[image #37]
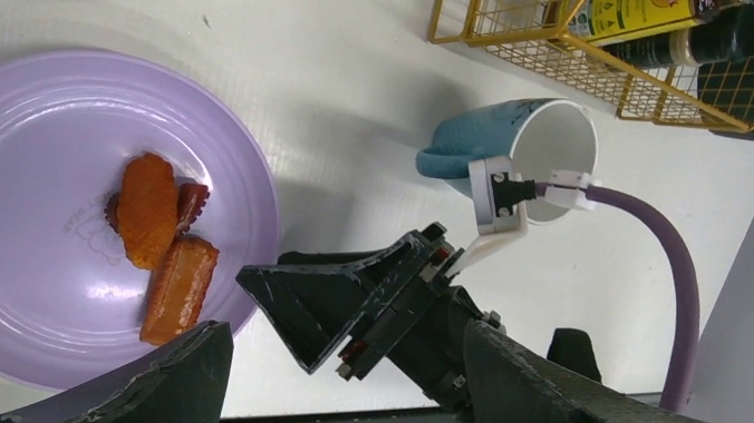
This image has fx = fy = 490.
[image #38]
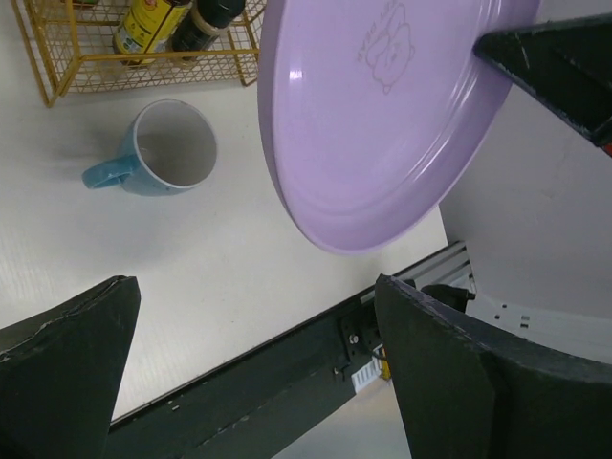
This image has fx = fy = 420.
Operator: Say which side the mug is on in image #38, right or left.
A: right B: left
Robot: B
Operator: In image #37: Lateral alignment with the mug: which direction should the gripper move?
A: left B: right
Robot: B
